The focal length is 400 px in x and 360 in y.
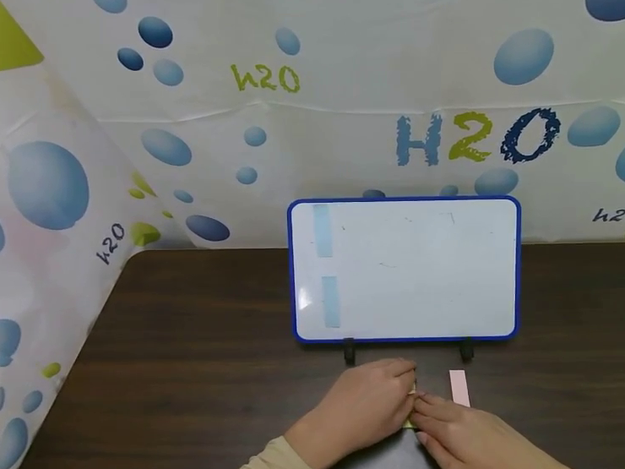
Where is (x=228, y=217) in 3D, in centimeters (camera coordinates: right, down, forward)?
(-12.4, -2.8, 63.4)

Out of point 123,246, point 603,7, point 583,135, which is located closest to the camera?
point 603,7

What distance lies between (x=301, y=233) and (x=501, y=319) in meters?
0.289

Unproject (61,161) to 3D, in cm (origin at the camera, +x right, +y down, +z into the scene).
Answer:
(-32.0, -10.4, 57.8)

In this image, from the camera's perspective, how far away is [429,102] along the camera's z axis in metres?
0.442

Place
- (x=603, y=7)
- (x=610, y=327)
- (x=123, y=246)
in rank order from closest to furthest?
(x=603, y=7) < (x=610, y=327) < (x=123, y=246)

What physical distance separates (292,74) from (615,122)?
14.99 inches

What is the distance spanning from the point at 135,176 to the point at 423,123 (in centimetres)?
41.3

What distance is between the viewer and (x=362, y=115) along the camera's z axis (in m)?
0.477

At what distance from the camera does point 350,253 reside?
20.60 inches

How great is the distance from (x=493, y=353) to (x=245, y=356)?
0.336m

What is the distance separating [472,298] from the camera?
500 mm

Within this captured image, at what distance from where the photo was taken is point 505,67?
39.8cm

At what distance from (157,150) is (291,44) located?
23.0cm

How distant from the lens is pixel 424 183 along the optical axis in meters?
0.549

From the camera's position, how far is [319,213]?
52.2 cm

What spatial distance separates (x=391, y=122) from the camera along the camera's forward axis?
0.476 meters

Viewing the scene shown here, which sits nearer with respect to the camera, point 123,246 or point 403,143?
point 403,143

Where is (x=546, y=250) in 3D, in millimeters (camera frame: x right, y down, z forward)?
(372, 29, 601)

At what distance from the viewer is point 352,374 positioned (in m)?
0.439

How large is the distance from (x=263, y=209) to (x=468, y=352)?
364 millimetres

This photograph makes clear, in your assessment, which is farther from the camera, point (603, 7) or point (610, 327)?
point (610, 327)
